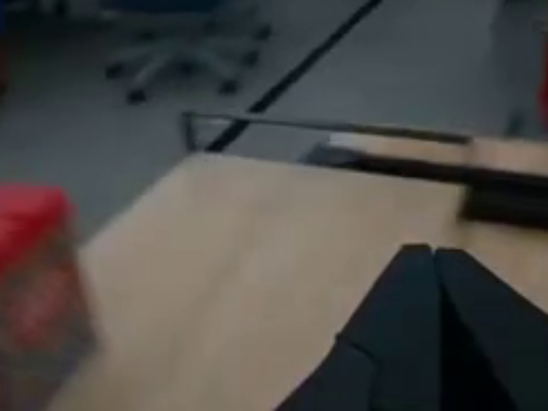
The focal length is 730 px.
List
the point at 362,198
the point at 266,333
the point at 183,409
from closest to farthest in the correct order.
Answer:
1. the point at 183,409
2. the point at 266,333
3. the point at 362,198

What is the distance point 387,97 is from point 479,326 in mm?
2752

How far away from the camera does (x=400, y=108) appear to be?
8.764 feet

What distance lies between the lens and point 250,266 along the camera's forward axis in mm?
400

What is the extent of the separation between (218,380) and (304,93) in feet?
8.541

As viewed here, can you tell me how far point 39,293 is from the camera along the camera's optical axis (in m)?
0.307

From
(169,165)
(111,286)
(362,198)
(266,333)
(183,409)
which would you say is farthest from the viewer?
(169,165)

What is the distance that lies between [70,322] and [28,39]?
147.03 inches

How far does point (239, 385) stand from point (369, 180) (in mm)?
185

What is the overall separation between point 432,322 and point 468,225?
2.025ft

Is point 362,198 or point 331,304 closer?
point 331,304

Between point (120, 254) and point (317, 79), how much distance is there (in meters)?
2.631

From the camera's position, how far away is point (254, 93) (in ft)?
9.491

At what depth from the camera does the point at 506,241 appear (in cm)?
64.4

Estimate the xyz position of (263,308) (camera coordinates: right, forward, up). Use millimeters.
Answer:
(-4, 367, -51)

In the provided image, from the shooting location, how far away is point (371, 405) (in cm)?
6.2

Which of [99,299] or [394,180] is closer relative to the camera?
[99,299]

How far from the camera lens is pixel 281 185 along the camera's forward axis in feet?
1.554

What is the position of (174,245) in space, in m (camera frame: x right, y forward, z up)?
(-0.055, 0.423, -0.022)

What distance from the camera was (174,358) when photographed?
1.126 ft

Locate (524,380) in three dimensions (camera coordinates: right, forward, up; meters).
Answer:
(0.023, 0.065, -0.016)

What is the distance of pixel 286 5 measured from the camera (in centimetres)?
390.8

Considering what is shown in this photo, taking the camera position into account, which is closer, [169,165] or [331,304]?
[331,304]
